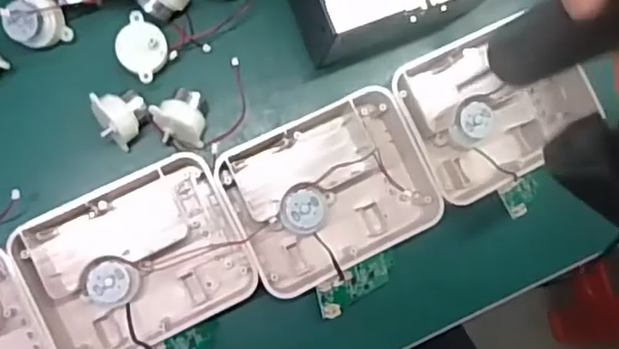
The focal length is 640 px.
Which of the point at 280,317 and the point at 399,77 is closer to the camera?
the point at 399,77

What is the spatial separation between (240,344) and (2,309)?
0.164 meters

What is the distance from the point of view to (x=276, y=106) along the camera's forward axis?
17.76 inches

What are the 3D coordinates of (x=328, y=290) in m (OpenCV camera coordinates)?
(0.012, 0.072, 0.400)

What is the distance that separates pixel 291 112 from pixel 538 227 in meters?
0.207

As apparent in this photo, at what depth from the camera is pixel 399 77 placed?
1.364ft

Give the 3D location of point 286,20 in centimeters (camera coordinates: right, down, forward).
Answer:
(-1.6, -10.8, 45.1)

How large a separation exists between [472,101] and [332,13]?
0.376ft

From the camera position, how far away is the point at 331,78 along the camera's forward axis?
0.460 meters

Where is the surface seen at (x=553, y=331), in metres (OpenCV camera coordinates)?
(0.454, 0.291, 1.192)

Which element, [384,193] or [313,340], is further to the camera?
[313,340]

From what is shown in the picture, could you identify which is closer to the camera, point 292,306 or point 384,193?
point 384,193

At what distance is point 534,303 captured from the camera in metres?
1.216

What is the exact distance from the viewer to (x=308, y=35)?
455 millimetres

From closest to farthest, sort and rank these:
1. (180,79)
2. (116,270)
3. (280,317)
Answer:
(116,270) < (180,79) < (280,317)

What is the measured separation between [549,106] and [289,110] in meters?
0.186

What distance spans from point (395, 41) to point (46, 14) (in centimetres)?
22.6

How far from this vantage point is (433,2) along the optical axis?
15.64 inches

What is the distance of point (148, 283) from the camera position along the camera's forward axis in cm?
42.7

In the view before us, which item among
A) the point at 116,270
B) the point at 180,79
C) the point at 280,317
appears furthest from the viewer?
the point at 280,317

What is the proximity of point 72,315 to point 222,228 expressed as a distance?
0.112 m

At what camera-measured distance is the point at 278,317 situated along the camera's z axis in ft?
1.607

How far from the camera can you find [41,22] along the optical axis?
0.409 meters
